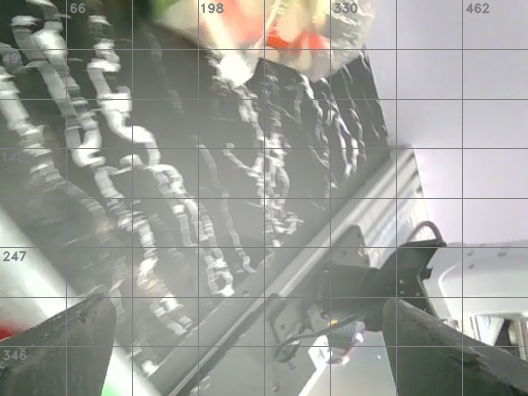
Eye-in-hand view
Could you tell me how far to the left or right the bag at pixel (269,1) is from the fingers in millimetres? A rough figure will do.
Maybe 9 millimetres right.
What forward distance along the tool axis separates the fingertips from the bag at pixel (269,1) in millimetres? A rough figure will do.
Still 305 millimetres.
